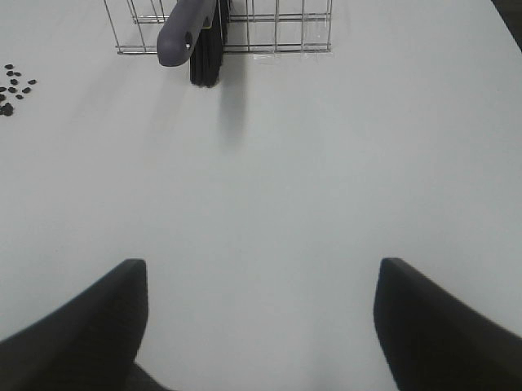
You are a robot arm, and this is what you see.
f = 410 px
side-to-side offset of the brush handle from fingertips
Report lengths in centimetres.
5.9 centimetres left
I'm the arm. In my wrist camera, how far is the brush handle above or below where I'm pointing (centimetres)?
8.0 centimetres up
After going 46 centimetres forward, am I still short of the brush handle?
nope
